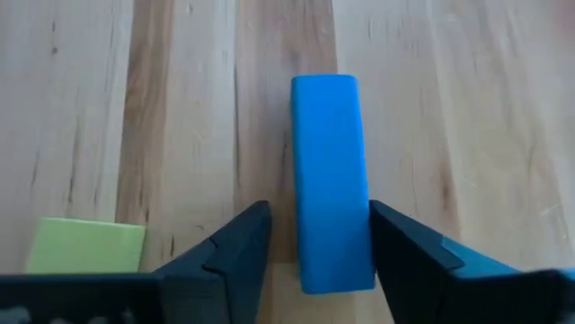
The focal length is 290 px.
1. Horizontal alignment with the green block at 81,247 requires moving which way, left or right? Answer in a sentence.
Aligning the TCP with the green block at 81,247 requires a shift to the left.
